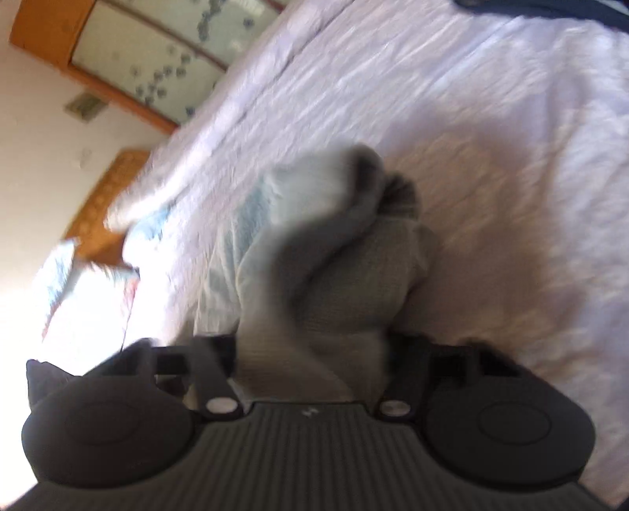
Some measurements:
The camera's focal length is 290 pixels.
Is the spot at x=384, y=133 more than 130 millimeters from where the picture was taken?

yes

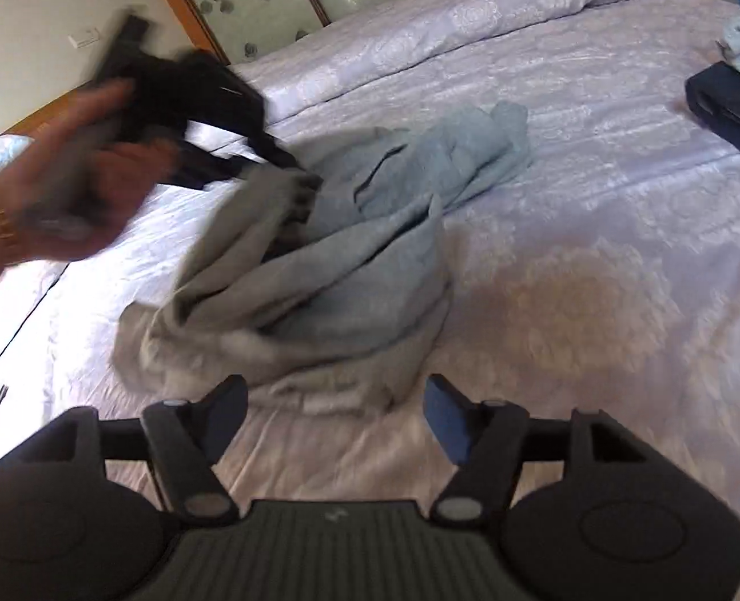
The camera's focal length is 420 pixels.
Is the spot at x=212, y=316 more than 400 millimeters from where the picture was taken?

no

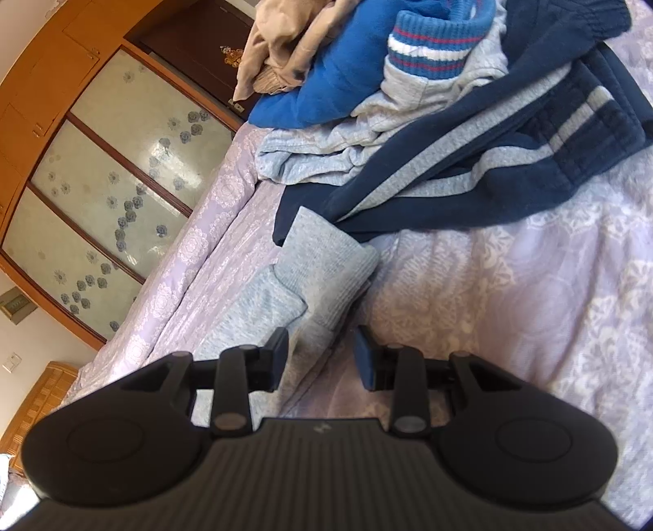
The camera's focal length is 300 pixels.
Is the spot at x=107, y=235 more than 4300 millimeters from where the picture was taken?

no

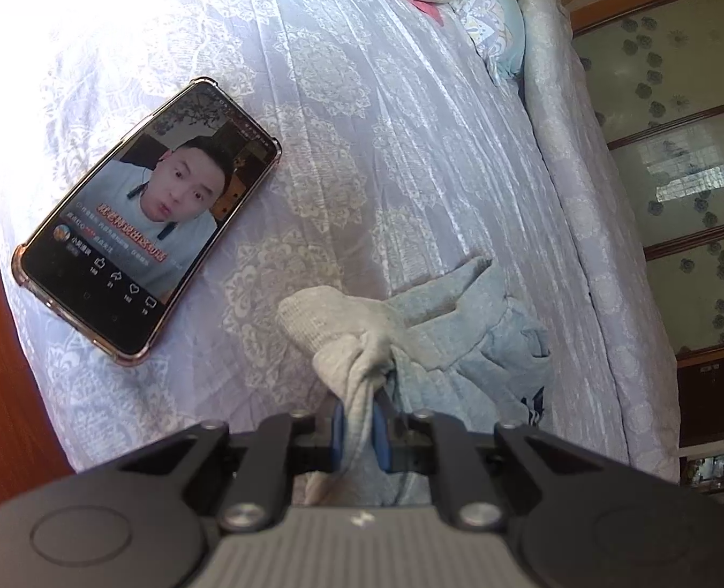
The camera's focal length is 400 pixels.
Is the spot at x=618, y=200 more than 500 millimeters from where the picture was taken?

yes

